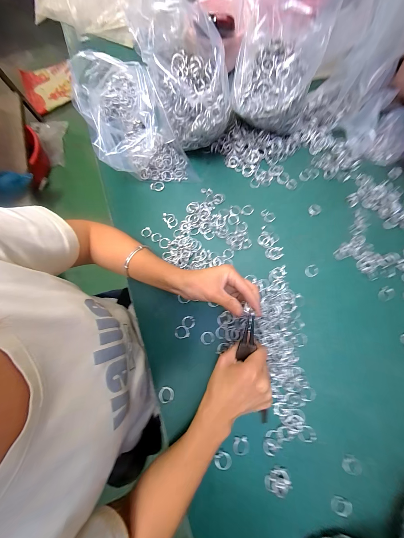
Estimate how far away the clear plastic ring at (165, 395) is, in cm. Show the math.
Edges: (166, 386), (166, 404)
Real span: about 2.9 cm
Apparent span = 404 - 386 = 18 px
Focal length: about 200 px
Depth = focal length * real span / apparent span = 200 * 2.9 / 18 = 32.2 cm
